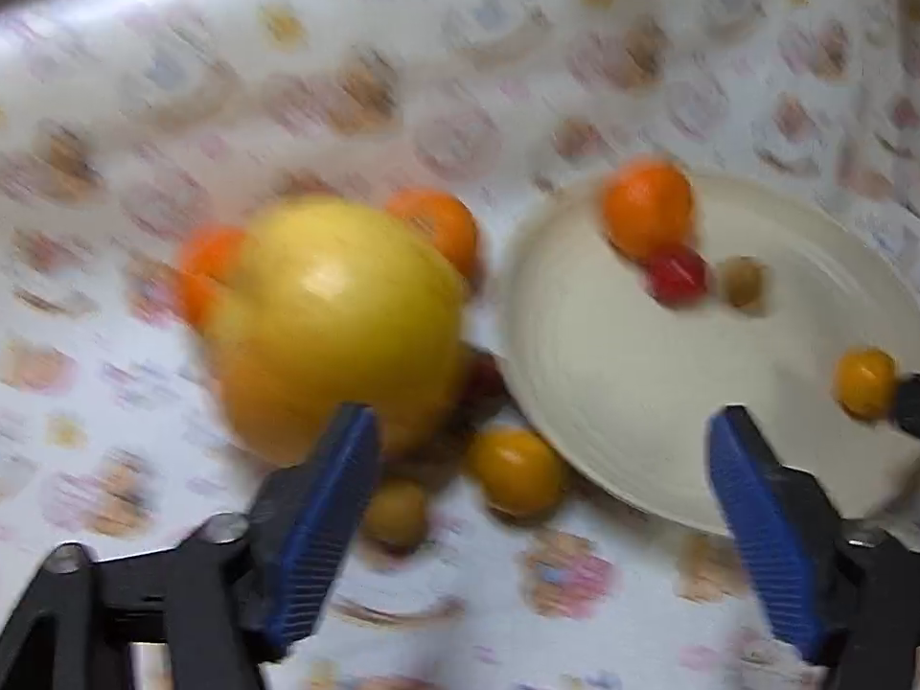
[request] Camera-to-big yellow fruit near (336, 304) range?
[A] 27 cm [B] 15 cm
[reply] B
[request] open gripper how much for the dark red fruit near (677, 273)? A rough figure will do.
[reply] 3 cm
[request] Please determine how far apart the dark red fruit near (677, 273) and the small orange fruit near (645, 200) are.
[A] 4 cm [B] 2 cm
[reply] A
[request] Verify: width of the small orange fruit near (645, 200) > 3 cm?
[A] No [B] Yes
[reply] B
